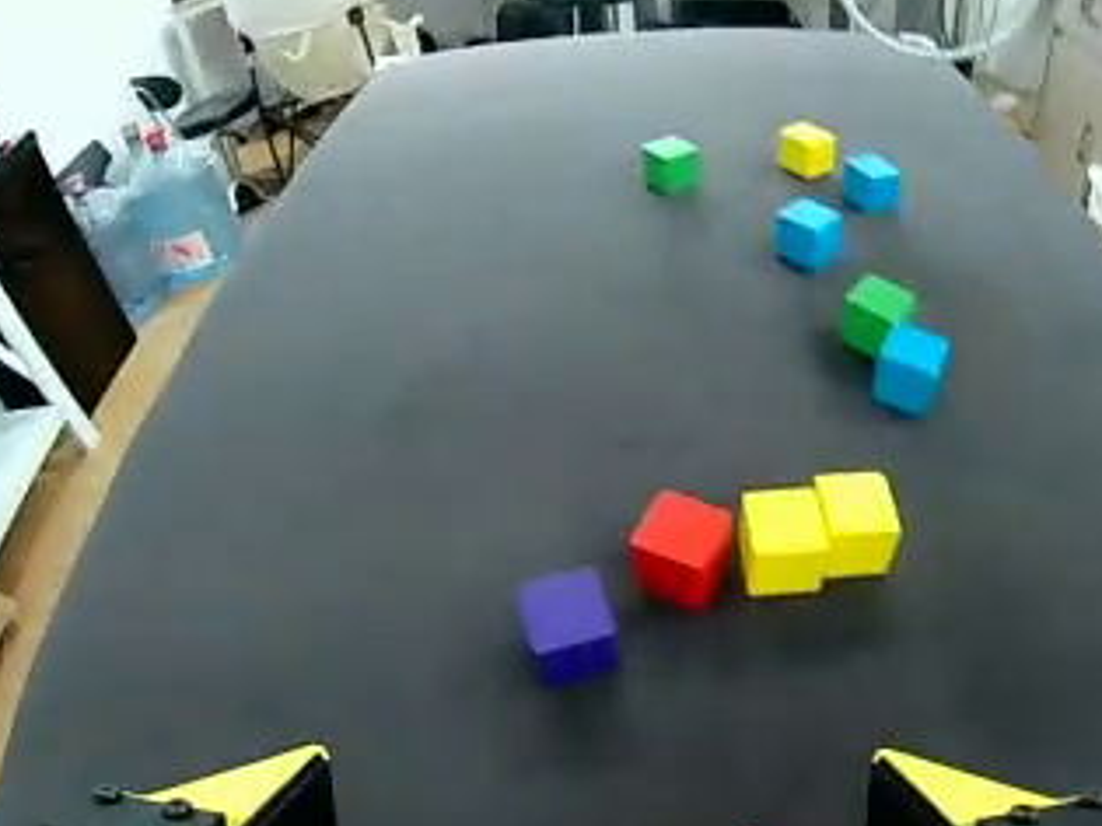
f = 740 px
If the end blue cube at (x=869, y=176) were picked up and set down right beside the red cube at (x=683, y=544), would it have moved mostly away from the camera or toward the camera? toward the camera
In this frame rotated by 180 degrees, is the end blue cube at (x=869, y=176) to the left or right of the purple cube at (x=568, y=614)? left
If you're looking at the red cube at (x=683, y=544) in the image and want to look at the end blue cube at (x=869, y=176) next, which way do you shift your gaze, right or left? right
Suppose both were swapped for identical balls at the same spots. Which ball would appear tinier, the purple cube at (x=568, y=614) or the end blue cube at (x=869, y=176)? the end blue cube
